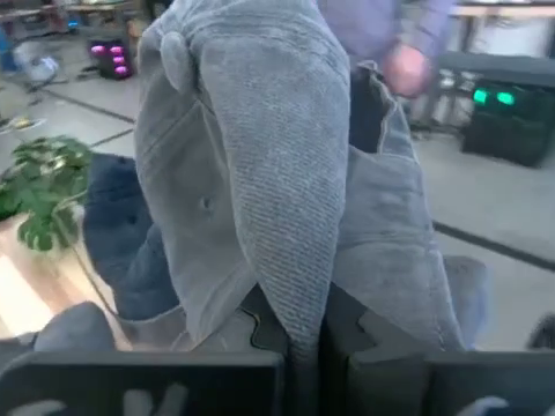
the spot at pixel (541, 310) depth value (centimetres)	155.0
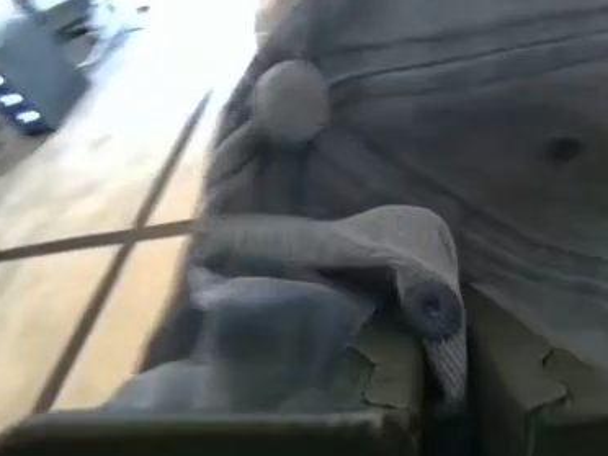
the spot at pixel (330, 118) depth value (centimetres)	12.9
